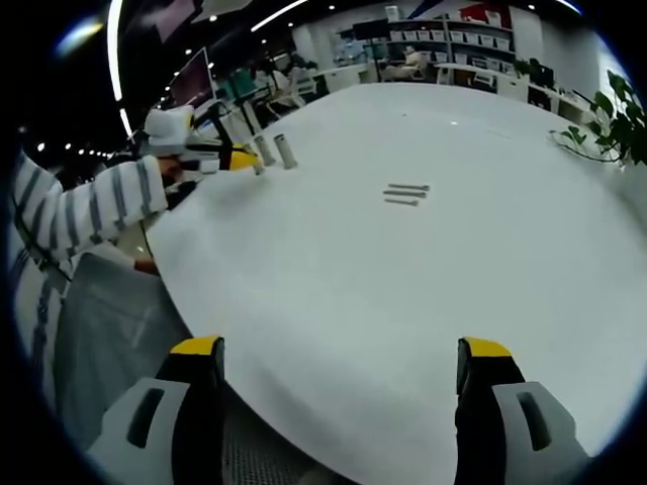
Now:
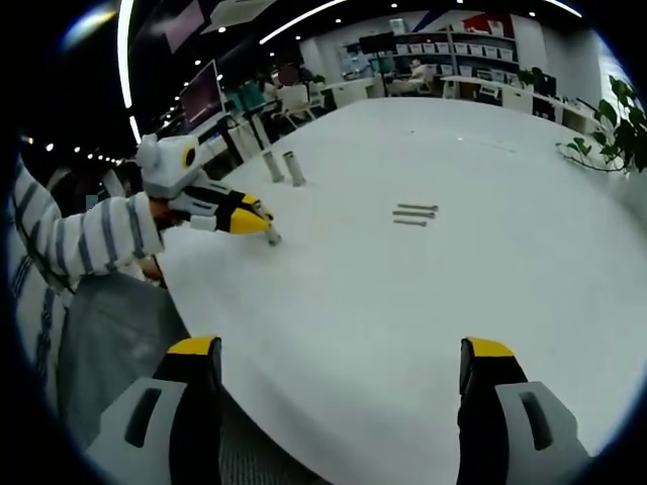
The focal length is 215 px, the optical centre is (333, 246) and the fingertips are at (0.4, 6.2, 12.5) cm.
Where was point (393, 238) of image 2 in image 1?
[383, 219]
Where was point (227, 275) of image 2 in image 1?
[219, 257]
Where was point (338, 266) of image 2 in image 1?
[329, 246]
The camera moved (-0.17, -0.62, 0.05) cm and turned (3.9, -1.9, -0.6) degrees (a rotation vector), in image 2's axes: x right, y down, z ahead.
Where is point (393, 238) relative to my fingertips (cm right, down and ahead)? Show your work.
Same point in image 1: (383, 219)
Lens distortion: small
With the camera's turn undone = (383, 219) rotated by (-3.9, 1.9, 0.6) degrees = (390, 234)
Disparity in y = 234 - 238 = -4 px, too small to triangulate
Depth by eye: about 22.8 cm
Right of the camera = (x - centre x) * depth / focal length = (393 - 333) * 22.8 / 215 = 6.4 cm
Down from the camera = (y - centre y) * depth / focal length = (238 - 246) * 22.8 / 215 = -0.8 cm
Offset = (right, down, depth) - fingertips = (6.4, -0.8, 22.8) - (0.4, 6.2, 12.5) = (6.0, -7.0, 10.3) cm
Between the fingers? no
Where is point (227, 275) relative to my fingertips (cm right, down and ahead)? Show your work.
Same point in image 1: (219, 257)
Lens distortion: small
With the camera's turn undone = (219, 257) rotated by (-3.9, 1.9, 0.6) degrees = (227, 270)
Disparity in y = 270 - 275 = -5 px, too small to triangulate
Depth by eye: about 26.1 cm
Right of the camera: about -14.2 cm
Down from the camera: about 3.9 cm
Offset = (right, down, depth) - fingertips = (-14.2, 3.9, 26.1) - (0.4, 6.2, 12.5) = (-14.6, -2.3, 13.6) cm
Between the fingers? no
